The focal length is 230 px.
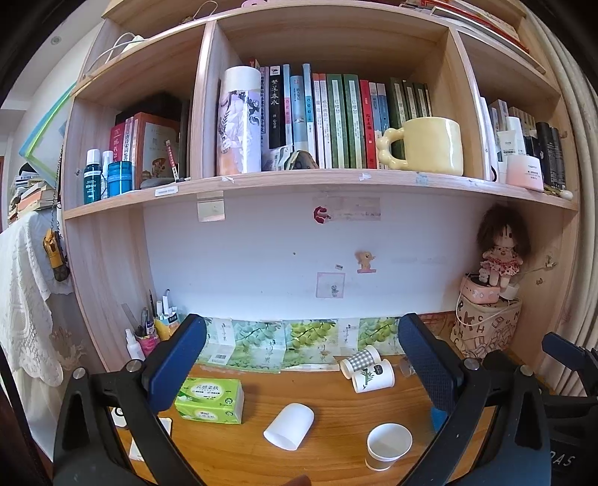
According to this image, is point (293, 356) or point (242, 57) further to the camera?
point (293, 356)

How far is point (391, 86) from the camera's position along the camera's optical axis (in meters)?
0.33

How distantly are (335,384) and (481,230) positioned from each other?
1.911 ft

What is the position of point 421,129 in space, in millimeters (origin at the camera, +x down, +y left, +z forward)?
(-162, -165, 247)

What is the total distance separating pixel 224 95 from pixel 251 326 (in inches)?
22.70

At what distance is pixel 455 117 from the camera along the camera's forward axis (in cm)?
26.6

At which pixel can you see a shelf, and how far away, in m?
[317, 180], 0.248 m

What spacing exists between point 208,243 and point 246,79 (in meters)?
0.44

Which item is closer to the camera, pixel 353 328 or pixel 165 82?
pixel 165 82

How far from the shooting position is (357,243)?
562mm

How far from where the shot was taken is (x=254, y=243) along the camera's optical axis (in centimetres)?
58.0

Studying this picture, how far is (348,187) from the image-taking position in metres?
0.53

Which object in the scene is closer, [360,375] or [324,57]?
[324,57]

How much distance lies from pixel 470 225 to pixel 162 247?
90.5 centimetres

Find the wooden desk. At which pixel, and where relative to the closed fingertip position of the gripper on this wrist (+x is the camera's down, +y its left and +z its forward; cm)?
(329, 408), offset (30.7, -6.4, 27.8)

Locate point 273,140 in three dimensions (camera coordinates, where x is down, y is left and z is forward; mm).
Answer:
(-192, 47, 371)

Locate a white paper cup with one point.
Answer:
[388, 446]

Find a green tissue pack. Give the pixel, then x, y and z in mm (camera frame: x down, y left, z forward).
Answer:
[209,400], at (293, 175, 350)

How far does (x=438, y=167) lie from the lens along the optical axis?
0.811 feet

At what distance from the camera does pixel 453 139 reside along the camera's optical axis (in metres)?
0.23

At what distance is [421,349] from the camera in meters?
0.08
